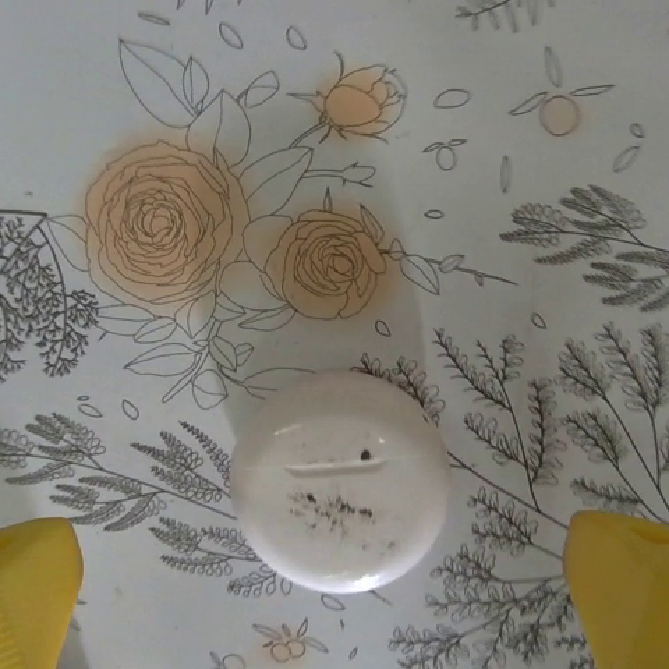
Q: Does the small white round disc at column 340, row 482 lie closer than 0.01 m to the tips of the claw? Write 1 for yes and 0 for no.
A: 0
